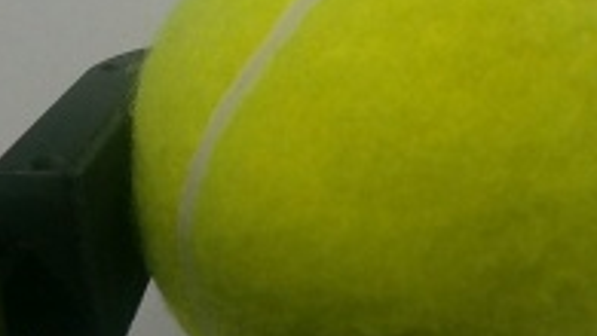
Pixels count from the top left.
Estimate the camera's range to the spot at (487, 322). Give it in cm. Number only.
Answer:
7
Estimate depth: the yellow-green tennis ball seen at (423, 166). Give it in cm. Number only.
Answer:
6
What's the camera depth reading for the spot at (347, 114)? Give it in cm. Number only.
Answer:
6
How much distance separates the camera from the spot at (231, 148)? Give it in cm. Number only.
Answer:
7
